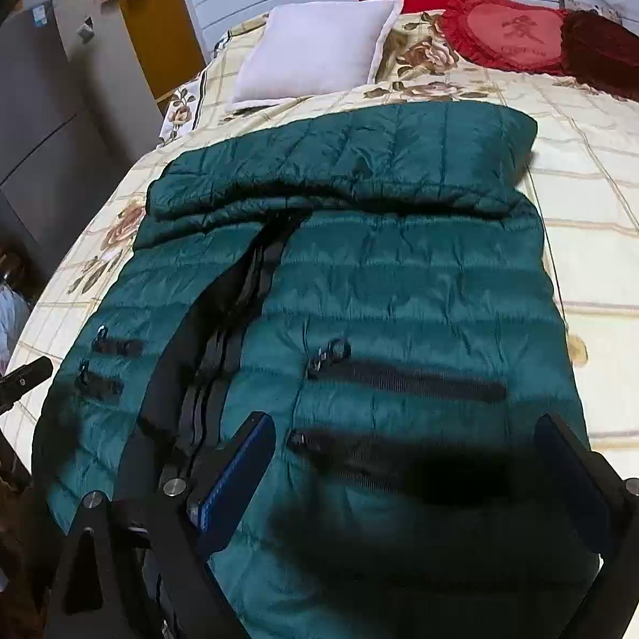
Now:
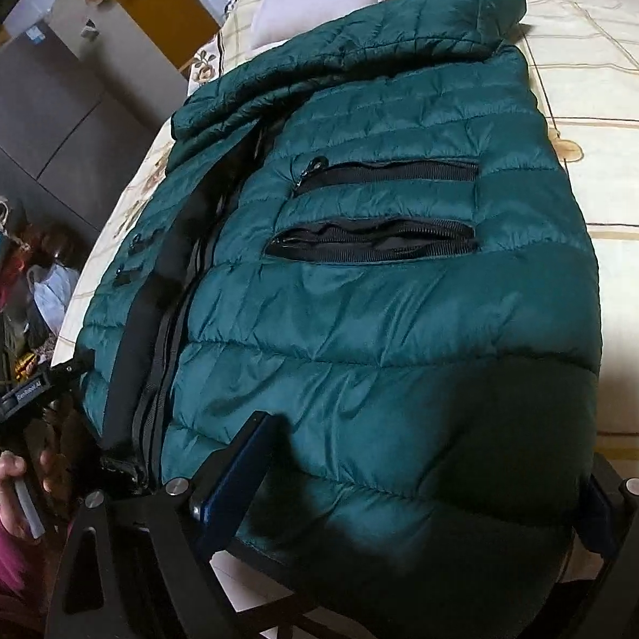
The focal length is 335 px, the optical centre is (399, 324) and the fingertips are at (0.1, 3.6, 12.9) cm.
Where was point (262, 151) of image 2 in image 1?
[257, 284]
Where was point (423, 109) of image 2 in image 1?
[449, 294]
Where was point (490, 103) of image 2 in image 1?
[518, 302]
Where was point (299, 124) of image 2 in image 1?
[302, 261]
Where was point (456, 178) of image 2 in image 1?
[487, 400]
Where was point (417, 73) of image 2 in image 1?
[433, 221]
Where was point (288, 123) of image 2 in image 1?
[286, 251]
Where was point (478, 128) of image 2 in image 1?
[507, 339]
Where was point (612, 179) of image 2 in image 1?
[609, 387]
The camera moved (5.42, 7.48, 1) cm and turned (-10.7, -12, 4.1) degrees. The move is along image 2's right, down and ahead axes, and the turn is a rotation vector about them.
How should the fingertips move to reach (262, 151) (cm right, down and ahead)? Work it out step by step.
In image 1: (257, 284)
Lens distortion: too large to triangulate
Depth ≈ 23.1 cm
Right of the camera ≈ -11.3 cm
Down from the camera ≈ -14.2 cm
From the fingertips = (right, down, depth) − fingertips = (-11.3, -14.2, 23.1) − (0.1, 3.6, 12.9) = (-11.4, -17.8, 10.2) cm
Would closing now pinch that exact spot? no
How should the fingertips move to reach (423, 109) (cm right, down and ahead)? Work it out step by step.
In image 1: (449, 294)
Lens distortion: too large to triangulate
Depth ≈ 17.7 cm
Right of the camera ≈ 1.5 cm
Down from the camera ≈ -13.4 cm
From the fingertips = (right, down, depth) − fingertips = (1.5, -13.4, 17.7) − (0.1, 3.6, 12.9) = (1.4, -17.0, 4.8) cm
Would closing now pinch that exact spot? no
